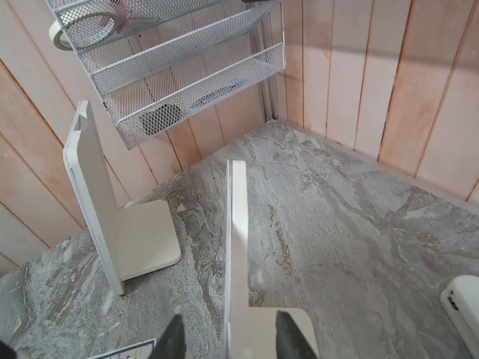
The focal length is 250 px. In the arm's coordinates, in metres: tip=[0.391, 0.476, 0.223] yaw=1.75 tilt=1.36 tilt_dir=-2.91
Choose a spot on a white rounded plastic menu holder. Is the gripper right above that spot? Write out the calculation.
White rounded plastic menu holder: at (133, 232)
Going straight down, the gripper lands at: (234, 327)
Offset right in the image: about -0.214 m
Offset up in the image: about 0.232 m
Image right, in the arm's axes = (cos(yaw), sin(yaw)) = (cos(1.75), sin(1.75)) = (-0.178, 0.984)
Image up, in the arm's axes = (-sin(yaw), cos(yaw)) = (-0.984, -0.178)
Move = offset right * image right + offset up * image up = -0.214 * (-0.178, 0.984) + 0.232 * (-0.984, -0.178) = (-0.190, -0.252) m
New position = tip + move = (0.391, 0.476) + (-0.190, -0.252) = (0.201, 0.224) m
Distance to move = sqrt((-0.190)^2 + (-0.252)^2) = 0.316 m
Lined up (within 0.02 m)? 0.316 >= 0.02, so no
